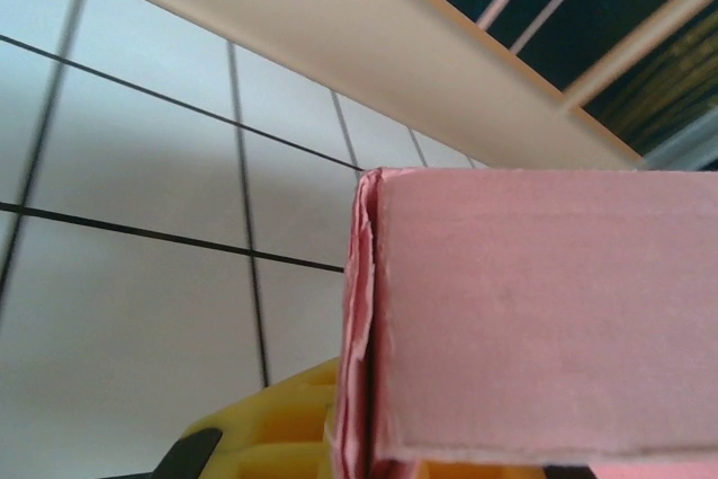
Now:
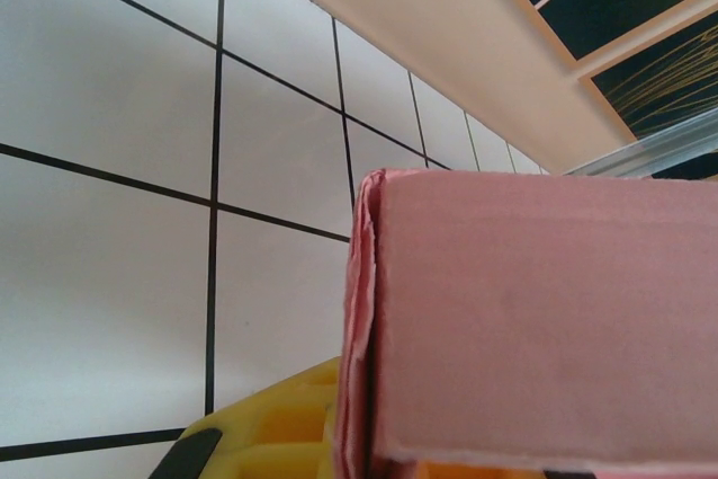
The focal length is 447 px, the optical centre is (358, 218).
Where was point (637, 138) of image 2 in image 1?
[641, 155]
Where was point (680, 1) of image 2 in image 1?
[642, 25]
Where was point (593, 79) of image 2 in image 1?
[584, 108]
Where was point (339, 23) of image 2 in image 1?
[339, 94]
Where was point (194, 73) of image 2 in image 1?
[221, 146]
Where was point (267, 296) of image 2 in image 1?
[312, 331]
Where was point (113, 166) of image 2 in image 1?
[162, 226]
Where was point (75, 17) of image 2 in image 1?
[122, 113]
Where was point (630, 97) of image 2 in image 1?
[624, 119]
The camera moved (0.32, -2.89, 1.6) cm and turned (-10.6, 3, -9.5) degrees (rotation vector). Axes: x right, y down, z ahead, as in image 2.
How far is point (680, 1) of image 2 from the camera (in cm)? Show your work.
Same point in image 1: (642, 25)
Lens distortion: small
With the camera's turn undone = (642, 25) rotated by (10.6, -3, 9.5) degrees = (671, -20)
Shift in y = -20 - 1 = -21 px
Pixels from centre = -20 - 218 = -238 px
Depth = (focal length × move down - pixels from centre × move ahead) / shift = (447 × (-2.89) - (-238) × 1.6) / (-21) = (-1291.83 - (-380.8)) / (-21) = -911.03 / (-21) = 43.4 cm
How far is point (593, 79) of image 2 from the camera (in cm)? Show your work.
Same point in image 1: (584, 108)
Lens distortion: small
With the camera's turn undone = (584, 108) rotated by (10.6, -3, 9.5) degrees = (589, 59)
Shift in y = 59 - 79 = -20 px
Pixels from centre = 59 - 218 = -159 px
Depth = (focal length × move down - pixels from centre × move ahead) / shift = (447 × (-2.89) - (-159) × 1.6) / (-20) = (-1291.83 - (-254.4)) / (-20) = -1037.43 / (-20) = 51.9 cm
